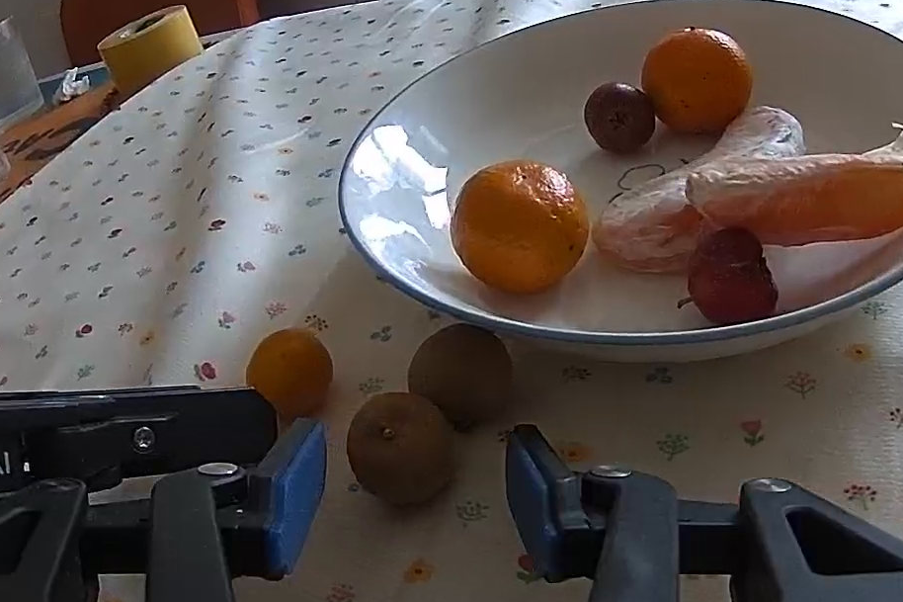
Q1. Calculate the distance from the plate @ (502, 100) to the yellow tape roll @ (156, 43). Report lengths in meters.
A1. Close to 0.35m.

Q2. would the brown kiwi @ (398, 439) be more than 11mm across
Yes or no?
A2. Yes.

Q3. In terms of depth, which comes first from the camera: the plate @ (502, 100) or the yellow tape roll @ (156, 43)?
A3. The plate.

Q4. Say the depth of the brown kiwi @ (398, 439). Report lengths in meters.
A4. Maybe 0.17m.

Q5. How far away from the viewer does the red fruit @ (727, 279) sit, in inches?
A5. The depth is 7in.

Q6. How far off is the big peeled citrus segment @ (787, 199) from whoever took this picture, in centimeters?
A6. I'd say 17cm.

